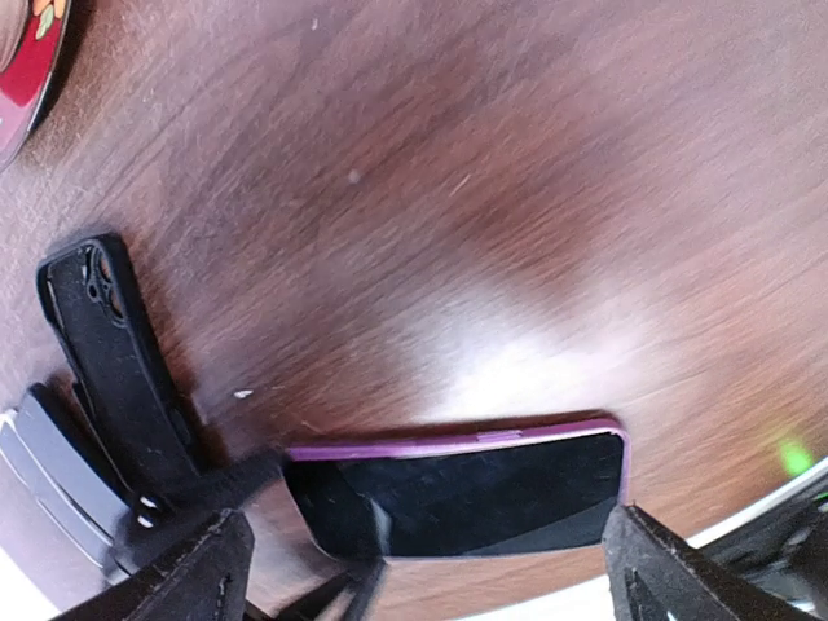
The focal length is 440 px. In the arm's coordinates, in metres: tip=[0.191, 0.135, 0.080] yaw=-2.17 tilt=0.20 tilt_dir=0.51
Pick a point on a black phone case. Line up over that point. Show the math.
Black phone case: at (87, 285)
Going straight down, the gripper lands at: (461, 389)
Gap right in the picture ≈ -0.182 m
Gap up in the picture ≈ 0.039 m
Picture right, in the arm's axes = (cos(yaw), sin(yaw)) = (cos(-2.17), sin(-2.17)) = (-0.564, -0.826)
Picture up, in the arm's axes = (-sin(yaw), cos(yaw)) = (0.826, -0.564)
Move = gap right * picture right + gap up * picture up = -0.182 * (-0.564, -0.826) + 0.039 * (0.826, -0.564) = (0.135, 0.128) m
Goal = tip + move = (0.191, 0.135) + (0.135, 0.128) = (0.326, 0.263) m
Length of the move = sqrt(0.135^2 + 0.128^2) = 0.186 m
Lined up already (within 0.02 m)? 0.186 >= 0.02, so no
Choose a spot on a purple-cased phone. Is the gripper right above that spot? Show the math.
Purple-cased phone: at (441, 445)
Going straight down, the gripper lands at: (461, 389)
Gap right in the picture ≈ -0.008 m
Gap up in the picture ≈ -0.026 m
Picture right, in the arm's axes = (cos(yaw), sin(yaw)) = (cos(-2.17), sin(-2.17)) = (-0.564, -0.826)
Picture up, in the arm's axes = (-sin(yaw), cos(yaw)) = (0.826, -0.564)
Move = gap right * picture right + gap up * picture up = -0.008 * (-0.564, -0.826) + (-0.026) * (0.826, -0.564) = (-0.017, 0.021) m
Goal = tip + move = (0.191, 0.135) + (-0.017, 0.021) = (0.174, 0.156) m
Length of the move = sqrt((-0.017)^2 + 0.021^2) = 0.027 m
Lined up (within 0.02 m)? 0.027 >= 0.02, so no
